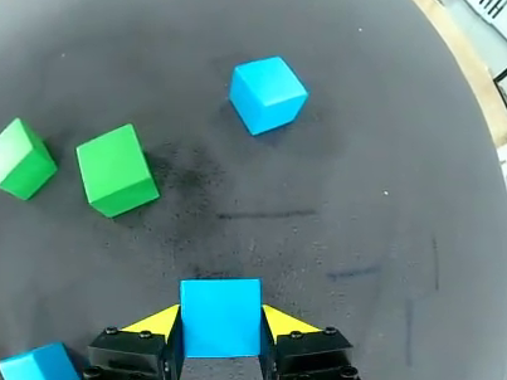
Query: Could a parallel gripper set to 1 centimetre close around the blue cube seen at (219, 316)?
Result: no
